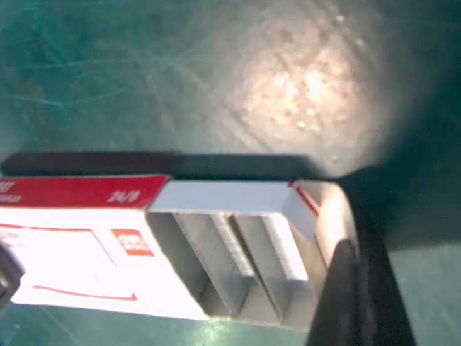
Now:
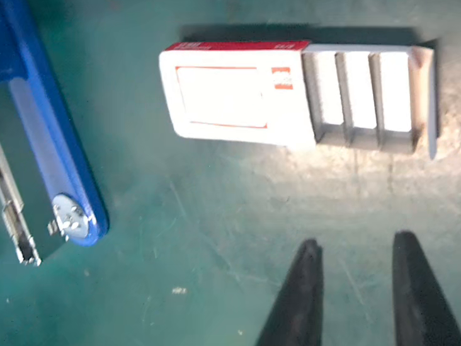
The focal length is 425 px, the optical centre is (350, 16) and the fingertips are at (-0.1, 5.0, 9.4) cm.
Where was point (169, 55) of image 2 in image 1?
out of view
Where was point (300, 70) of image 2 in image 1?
[151, 234]
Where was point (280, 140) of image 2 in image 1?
[159, 312]
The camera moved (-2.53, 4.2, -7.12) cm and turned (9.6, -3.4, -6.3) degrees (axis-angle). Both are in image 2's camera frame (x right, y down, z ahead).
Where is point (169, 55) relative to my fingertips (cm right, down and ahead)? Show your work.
Match in image 1: out of view, so can't triangulate
Depth by eye ≈ 18.5 cm
Right of the camera = (x - centre x) × depth / focal length = (169 - 350) × 18.5 / 425 = -7.9 cm
Down from the camera = (y - centre y) × depth / focal length = (55 - 16) × 18.5 / 425 = 1.7 cm
From the fingertips = (right, down, depth) - fingertips = (-7.9, 1.7, 18.5) - (-0.1, 5.0, 9.4) = (-7.8, -3.3, 9.1) cm
Between the fingers? no
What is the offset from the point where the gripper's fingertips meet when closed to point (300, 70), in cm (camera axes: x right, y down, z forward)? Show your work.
Match in image 1: (151, 234)
Lens distortion: small
Corrected for the turn = (151, 234) rotated by (-9.6, 3.4, 6.3) degrees = (134, 300)
Parallax in y = 300 - 70 = 230 px
Pixels from centre = 300 - 16 = 284 px
Depth = (focal length × move down - pixels from centre × move ahead) / parallax = (425 × 4.2 - 284 × (-7.12)) / 230 = (1785 - (-2022.08)) / 230 = 3807.08 / 230 = 16.6 cm
Right of the camera = (x - centre x) × depth / focal length = (300 - 350) × 16.6 / 425 = -2.0 cm
Down from the camera = (y - centre y) × depth / focal length = (70 - 16) × 16.6 / 425 = 2.1 cm
From the fingertips = (right, down, depth) - fingertips = (-2.0, 2.1, 16.6) - (-0.1, 5.0, 9.4) = (-1.9, -2.9, 7.2) cm
Between the fingers? no
